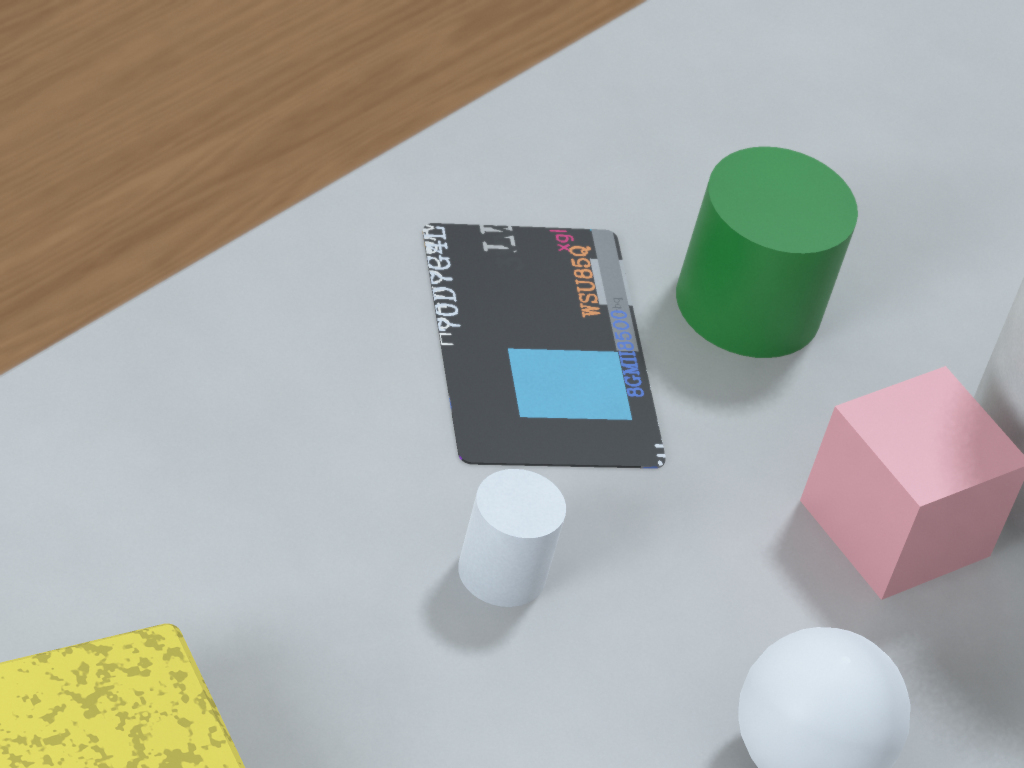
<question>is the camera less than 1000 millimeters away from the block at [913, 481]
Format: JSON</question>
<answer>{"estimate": true}</answer>
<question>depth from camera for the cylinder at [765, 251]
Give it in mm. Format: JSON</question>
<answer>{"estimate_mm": 825}</answer>
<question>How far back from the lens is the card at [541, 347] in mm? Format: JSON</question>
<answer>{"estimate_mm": 840}</answer>
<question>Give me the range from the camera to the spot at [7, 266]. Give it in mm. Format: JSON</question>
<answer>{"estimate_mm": 2080}</answer>
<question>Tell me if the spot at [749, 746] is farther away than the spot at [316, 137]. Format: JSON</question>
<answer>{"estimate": false}</answer>
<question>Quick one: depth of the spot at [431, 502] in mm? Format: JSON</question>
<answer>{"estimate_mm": 797}</answer>
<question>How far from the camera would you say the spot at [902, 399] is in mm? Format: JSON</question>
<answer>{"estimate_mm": 800}</answer>
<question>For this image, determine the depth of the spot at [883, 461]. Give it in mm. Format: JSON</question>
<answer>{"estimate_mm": 784}</answer>
